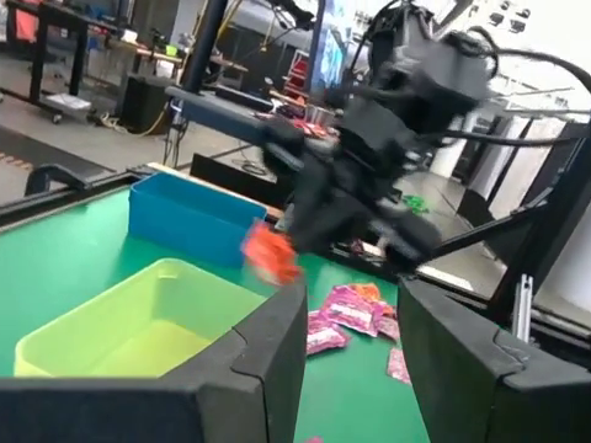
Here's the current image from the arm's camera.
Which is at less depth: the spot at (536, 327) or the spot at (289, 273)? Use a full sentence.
When the spot at (536, 327) and the spot at (289, 273) are compared by distance to the camera, the closer is the spot at (289, 273).
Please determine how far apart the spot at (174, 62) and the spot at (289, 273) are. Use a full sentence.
The distance separating the spot at (174, 62) and the spot at (289, 273) is roughly 4.686 m.
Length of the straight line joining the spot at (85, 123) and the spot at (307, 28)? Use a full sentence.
The 3D distance between the spot at (85, 123) and the spot at (307, 28) comes to 3.395 m.
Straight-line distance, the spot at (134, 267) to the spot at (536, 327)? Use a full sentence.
As the crow flies, the spot at (134, 267) to the spot at (536, 327) is 0.701 m.
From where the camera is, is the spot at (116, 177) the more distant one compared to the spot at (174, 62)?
no
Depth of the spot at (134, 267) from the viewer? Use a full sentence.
The spot at (134, 267) is at a depth of 0.496 m.
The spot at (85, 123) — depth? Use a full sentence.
The depth at the spot at (85, 123) is 3.994 m.
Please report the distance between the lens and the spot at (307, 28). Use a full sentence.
The distance between the lens and the spot at (307, 28) is 1.332 m.
